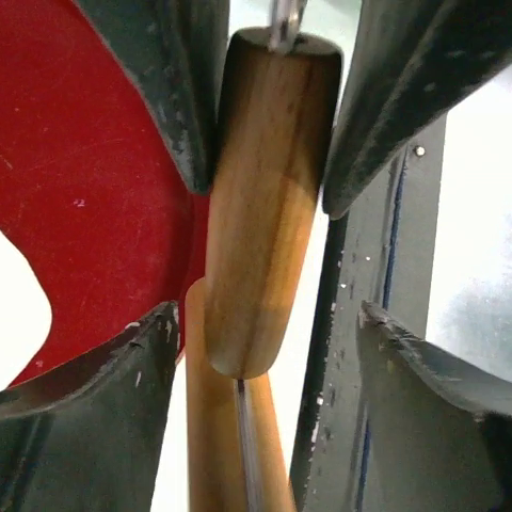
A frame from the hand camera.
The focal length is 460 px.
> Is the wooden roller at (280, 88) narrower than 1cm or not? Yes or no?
No
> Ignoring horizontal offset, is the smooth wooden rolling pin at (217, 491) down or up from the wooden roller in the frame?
Down
